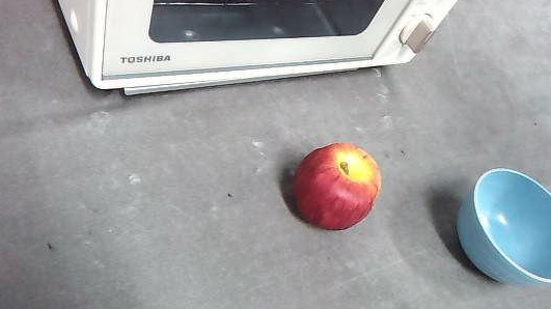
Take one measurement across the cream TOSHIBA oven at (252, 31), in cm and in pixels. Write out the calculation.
Actual size ≈ 34.8 cm
Endpoints: (70, 31), (433, 31)
Apparent size = 433 − 70 = 363 px
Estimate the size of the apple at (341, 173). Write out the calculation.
Actual size ≈ 7.6 cm
Endpoints: (316, 224), (355, 146)
Apparent size = √((355 − 316)² + (224 − 146)²) = 87 px
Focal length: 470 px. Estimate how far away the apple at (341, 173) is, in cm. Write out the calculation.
Depth = focal length × actual size ÷ apparent size = 470 × 7.6 ÷ 87 = 41.1 cm
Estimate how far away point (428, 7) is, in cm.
47.8
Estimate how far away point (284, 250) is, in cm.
40.7
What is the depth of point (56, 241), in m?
0.342
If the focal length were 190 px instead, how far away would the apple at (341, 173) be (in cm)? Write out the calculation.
Depth = focal length × actual size ÷ apparent size = 190 × 7.6 ÷ 87 = 16.6 cm
